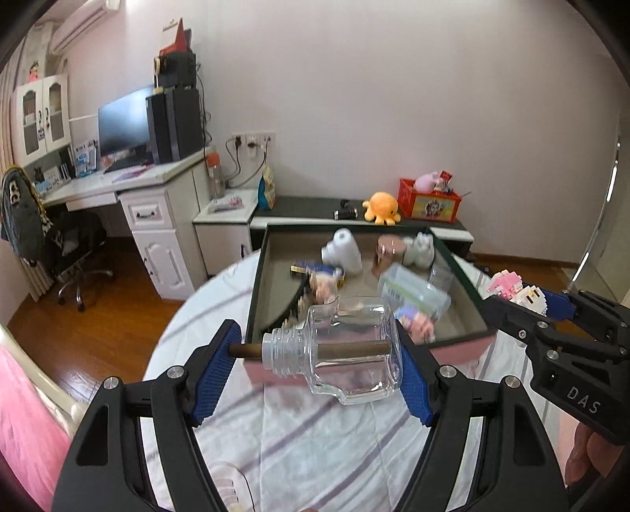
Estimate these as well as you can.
Question: between the brown stick at 245,350 and the bed cover at 315,444 which is further from camera
Answer: bed cover

Question: between point 370,248 and point 335,88 which is further from camera
Answer: point 335,88

Question: between point 204,150 and point 493,348 which is further from camera
Answer: point 204,150

Question: between point 452,349 and point 258,64 which is further from camera
Answer: point 258,64

Question: What's the depth to point 240,436, in inches? Leave out the unit.
Answer: 6.8

Question: Can you measure point 335,88 to the bed cover at 315,444, in inches? Leave out the unit.
Answer: 53.9

